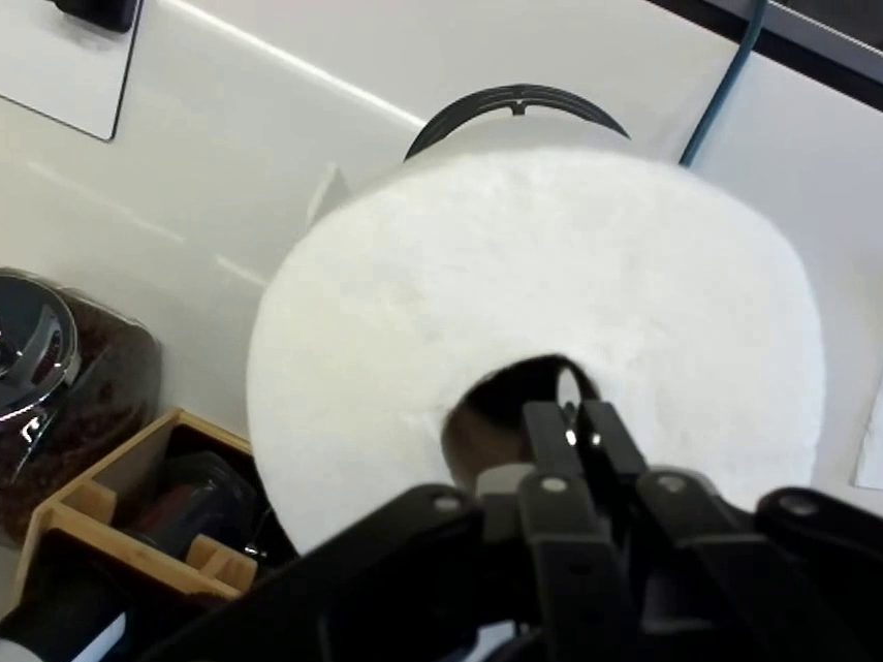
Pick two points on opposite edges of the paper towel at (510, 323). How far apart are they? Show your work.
Actual size ≈ 13.2 cm
Opposite edges: (250, 349), (811, 295)
Apparent size = √((811 − 250)² + (349 − 295)²) = 564 px
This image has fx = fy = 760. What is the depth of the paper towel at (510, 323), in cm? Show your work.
Depth = focal length × actual size ÷ apparent size = 760 × 13.2 ÷ 564 = 17.8 cm
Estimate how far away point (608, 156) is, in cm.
16.6
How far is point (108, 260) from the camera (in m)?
0.69
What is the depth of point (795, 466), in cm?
18.0
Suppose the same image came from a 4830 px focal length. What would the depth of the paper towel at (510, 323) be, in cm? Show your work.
Depth = focal length × actual size ÷ apparent size = 4830 × 13.2 ÷ 564 = 113.0 cm
